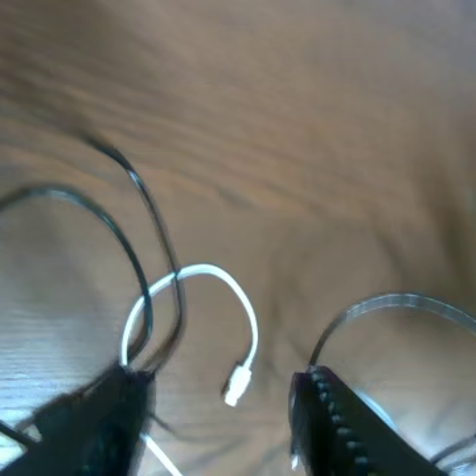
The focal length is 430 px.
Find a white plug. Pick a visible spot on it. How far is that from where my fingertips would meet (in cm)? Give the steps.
Where the fingertips would meet: at (218, 390), depth ≈ 9.5 cm
White plug: at (241, 376), depth ≈ 33.2 cm
Forward = object depth − fingertip depth = 33.2 − 9.5 = 23.7 cm
Right of the fingertips ≈ 1.5 cm
Down from the fingertips ≈ 7.2 cm
Distance = √(forward² + right² + down²) = √(23.7² + 1.5² + 7.2²) = 24.8 cm
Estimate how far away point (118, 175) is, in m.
0.282
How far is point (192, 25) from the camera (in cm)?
30.5
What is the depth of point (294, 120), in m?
0.353
